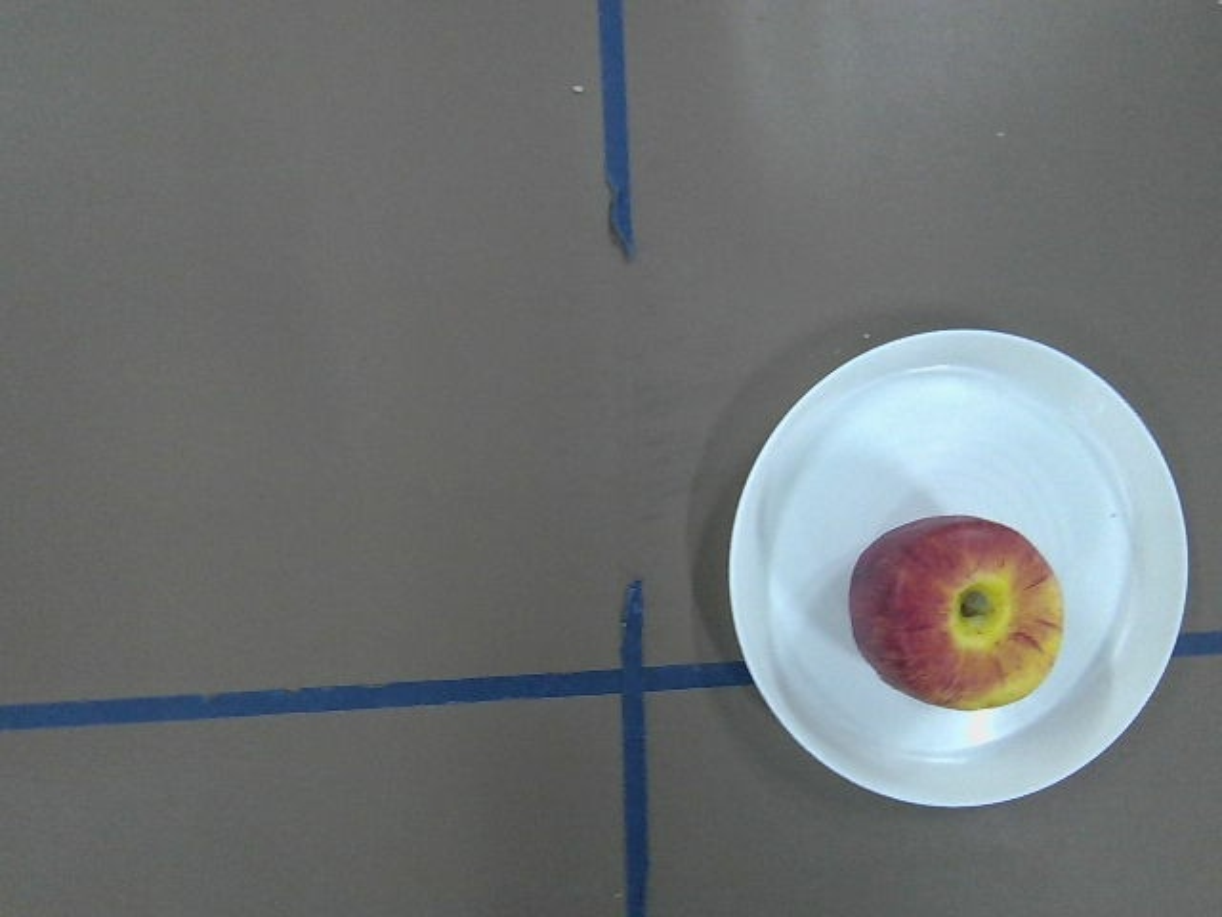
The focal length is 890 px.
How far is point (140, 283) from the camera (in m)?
0.35
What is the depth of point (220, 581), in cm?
34.8
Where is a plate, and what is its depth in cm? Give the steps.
Location: (990, 425)
Opposite edges: (958, 331), (958, 805)
Span in the image = 805 - 331 = 474 px
True span ≈ 18.7 cm
Depth = focal length × true span / span in the image = 890 × 18.7 / 474 = 35.1 cm
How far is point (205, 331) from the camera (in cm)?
34.8
